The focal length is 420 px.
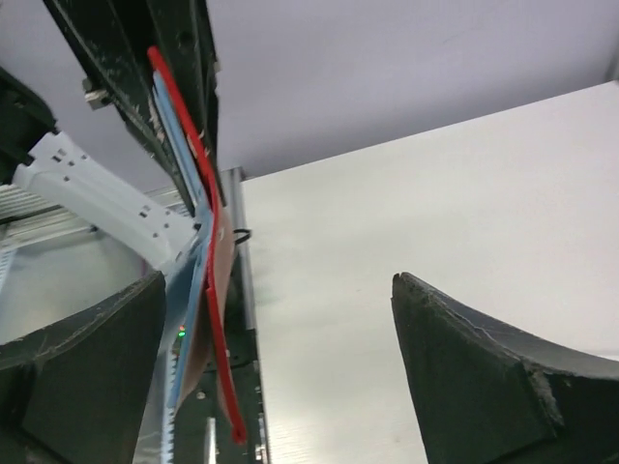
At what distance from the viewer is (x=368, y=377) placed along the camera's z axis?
1.664 ft

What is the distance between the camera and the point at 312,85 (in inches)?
28.35

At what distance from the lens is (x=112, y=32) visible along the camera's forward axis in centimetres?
17.3

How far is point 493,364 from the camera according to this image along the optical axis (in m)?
0.081

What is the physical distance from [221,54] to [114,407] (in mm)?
649

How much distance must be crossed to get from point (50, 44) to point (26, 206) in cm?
37.8

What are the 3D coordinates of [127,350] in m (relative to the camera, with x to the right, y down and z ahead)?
(-0.048, 0.031, 0.108)

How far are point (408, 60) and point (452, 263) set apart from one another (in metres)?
0.358

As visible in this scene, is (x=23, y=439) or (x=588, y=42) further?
(x=588, y=42)

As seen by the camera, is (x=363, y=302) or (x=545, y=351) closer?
(x=545, y=351)

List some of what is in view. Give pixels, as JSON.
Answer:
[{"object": "red holder", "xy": [218, 329]}]

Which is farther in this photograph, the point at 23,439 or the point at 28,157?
the point at 28,157

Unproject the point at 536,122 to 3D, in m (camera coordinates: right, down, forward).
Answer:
(0.388, -0.189, 0.742)

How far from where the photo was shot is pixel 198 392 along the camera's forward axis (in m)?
0.521

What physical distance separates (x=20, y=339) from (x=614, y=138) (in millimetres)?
824

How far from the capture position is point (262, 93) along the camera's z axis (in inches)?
28.19

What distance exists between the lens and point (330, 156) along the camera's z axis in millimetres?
837

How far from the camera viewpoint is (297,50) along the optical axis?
0.672 metres
